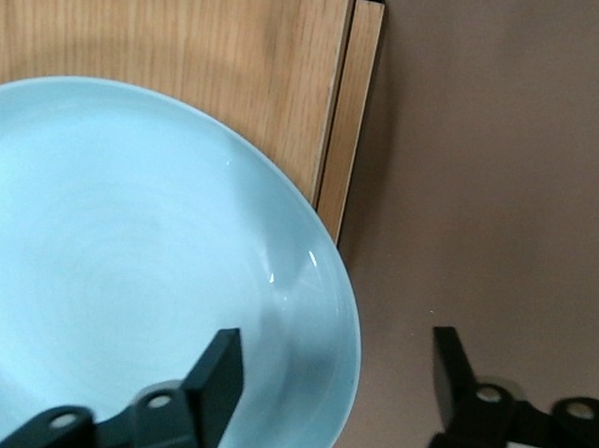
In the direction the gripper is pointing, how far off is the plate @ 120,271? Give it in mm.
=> 16 mm
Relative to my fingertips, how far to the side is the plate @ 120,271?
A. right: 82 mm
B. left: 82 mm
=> B
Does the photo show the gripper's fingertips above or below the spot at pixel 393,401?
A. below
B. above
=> B
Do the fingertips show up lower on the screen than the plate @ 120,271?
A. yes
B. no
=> A
